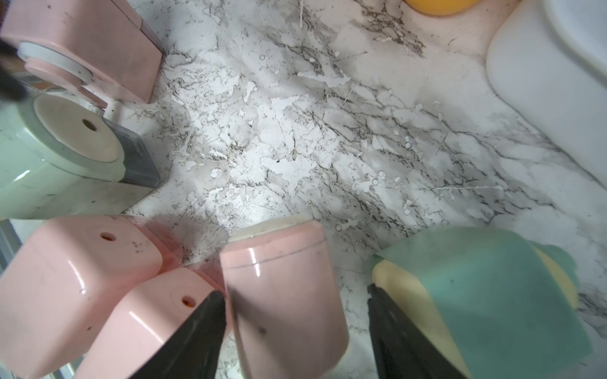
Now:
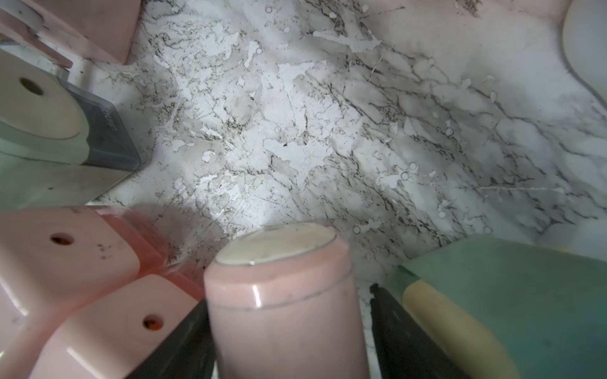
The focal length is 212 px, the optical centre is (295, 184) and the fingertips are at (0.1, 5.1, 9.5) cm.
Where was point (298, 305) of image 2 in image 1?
[287, 258]
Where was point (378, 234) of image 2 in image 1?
[356, 230]
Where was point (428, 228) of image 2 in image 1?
[397, 223]
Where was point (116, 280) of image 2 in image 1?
[147, 270]
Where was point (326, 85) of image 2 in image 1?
[309, 113]
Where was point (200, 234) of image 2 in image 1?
[209, 237]
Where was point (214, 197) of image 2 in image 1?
[220, 206]
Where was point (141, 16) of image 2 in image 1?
[161, 65]
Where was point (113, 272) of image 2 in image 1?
[145, 263]
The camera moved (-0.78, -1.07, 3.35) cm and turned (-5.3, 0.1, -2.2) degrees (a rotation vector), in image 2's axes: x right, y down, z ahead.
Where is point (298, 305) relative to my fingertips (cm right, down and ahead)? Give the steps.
In image 1: (287, 258)
Lens distortion: small
Without the rotation = (287, 258) rotated by (5.3, -0.1, 2.2) degrees = (284, 236)
Shift in y = 236 - 305 = -69 px
Pixels from centre = 236 - 184 = 52 px
Depth = (focal length * move down - pixels from centre * move ahead) / shift = (212 * (-1.07) - 52 * 3.35) / (-69) = (-226.84 - 174.2) / (-69) = -401.04 / (-69) = 5.8 cm
Right of the camera ~ 0.1 cm
Down from the camera ~ 3.1 cm
From the fingertips = (right, down, depth) - fingertips = (0.1, 3.1, 5.8) - (0.1, 5.1, 9.5) = (0.0, -2.0, -3.7) cm
Between the fingers? no
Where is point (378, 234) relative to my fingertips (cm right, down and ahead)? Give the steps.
In image 1: (356, 230)
Lens distortion: small
Without the rotation = (356, 230) rotated by (5.3, -0.1, 2.2) degrees = (353, 212)
Shift in x = 353 - 378 = -25 px
Pixels from centre = 353 - 295 = 58 px
Depth = (focal length * move right - pixels from centre * move ahead) / shift = (212 * (-0.78) - 58 * 3.35) / (-25) = (-165.36 - 194.3) / (-25) = -359.66 / (-25) = 14.4 cm
Right of the camera ~ 5.6 cm
Down from the camera ~ 3.2 cm
From the fingertips = (right, down, depth) - fingertips = (5.6, 3.2, 14.4) - (0.1, 5.1, 9.5) = (5.5, -1.9, 4.9) cm
Between the fingers? no
